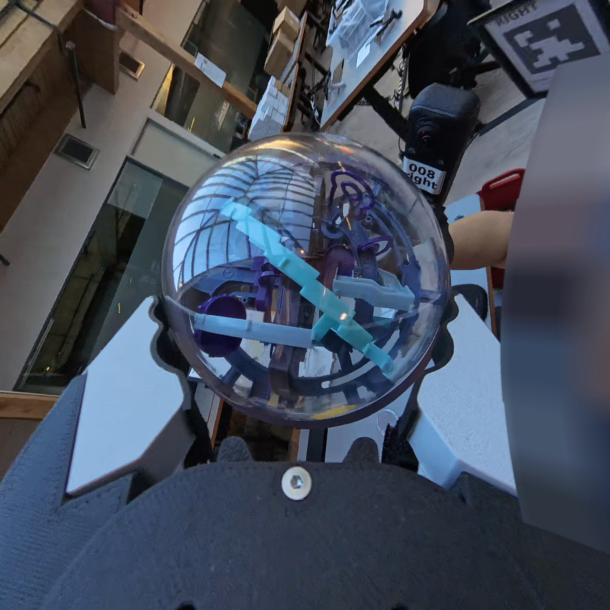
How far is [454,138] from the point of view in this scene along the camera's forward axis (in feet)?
0.596

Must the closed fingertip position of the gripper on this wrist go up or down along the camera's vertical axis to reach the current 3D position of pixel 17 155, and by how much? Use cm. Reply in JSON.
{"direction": "up", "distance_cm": 200.7}

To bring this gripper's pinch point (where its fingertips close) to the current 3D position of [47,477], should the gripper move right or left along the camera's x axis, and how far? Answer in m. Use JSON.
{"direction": "left", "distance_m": 0.055}

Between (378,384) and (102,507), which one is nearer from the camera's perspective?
(102,507)

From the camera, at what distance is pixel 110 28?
3482mm

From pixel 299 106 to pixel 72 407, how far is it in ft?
15.816

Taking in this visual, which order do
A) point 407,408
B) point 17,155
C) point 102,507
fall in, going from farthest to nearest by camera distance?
point 17,155
point 407,408
point 102,507

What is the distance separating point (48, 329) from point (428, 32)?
4.855 metres

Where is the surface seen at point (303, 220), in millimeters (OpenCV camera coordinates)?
(-1, -36, 110)

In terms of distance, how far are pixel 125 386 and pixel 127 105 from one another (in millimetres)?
6364

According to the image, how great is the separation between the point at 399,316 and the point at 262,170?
89mm

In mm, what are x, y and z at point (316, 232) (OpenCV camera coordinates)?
(5, -31, 110)

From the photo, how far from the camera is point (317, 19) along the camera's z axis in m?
4.754

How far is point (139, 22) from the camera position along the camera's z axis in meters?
3.455

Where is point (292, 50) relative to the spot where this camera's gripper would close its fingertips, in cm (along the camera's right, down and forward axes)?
(-17.7, -368.2, 357.1)

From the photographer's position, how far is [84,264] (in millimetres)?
3732

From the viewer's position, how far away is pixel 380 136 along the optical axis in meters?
2.614

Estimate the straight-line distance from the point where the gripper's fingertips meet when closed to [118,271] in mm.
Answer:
4804

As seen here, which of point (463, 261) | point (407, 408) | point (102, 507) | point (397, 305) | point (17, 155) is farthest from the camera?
point (17, 155)

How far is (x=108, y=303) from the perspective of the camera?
3819 millimetres

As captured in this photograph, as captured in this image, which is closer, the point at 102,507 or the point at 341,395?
the point at 102,507

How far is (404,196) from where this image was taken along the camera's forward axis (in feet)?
0.379

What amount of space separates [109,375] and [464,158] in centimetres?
225.9

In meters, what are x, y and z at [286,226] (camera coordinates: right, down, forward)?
(-0.008, -0.034, 0.109)

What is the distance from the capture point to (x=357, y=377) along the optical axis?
113 millimetres

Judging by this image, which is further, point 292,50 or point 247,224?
point 292,50

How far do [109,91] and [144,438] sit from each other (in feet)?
21.138
